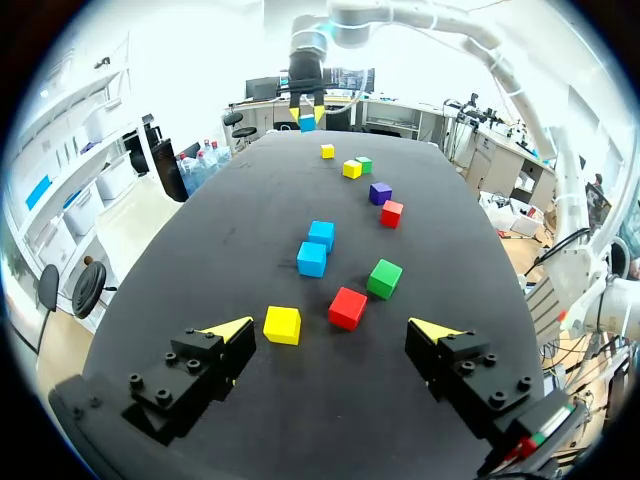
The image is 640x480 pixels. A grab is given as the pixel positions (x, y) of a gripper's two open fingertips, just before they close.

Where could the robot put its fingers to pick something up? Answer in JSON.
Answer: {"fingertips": [[364, 274], [401, 292]]}

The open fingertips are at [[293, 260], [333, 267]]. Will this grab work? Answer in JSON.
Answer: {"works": true}

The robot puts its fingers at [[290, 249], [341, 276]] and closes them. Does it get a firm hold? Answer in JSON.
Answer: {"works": true}

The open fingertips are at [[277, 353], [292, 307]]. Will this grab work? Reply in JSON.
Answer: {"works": true}

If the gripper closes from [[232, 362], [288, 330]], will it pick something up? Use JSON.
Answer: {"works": false, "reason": "finger_hits_object"}

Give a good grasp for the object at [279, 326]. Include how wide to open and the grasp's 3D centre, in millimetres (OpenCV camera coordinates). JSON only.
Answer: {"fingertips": [[261, 326], [309, 331]], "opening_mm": 53, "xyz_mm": [-48, 89, 206]}

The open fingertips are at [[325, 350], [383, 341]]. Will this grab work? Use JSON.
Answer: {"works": false, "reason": "misses"}

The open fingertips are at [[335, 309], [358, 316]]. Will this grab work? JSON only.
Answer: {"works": false, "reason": "too_narrow"}

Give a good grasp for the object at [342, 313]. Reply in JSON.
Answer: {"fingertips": [[325, 303], [369, 321]]}

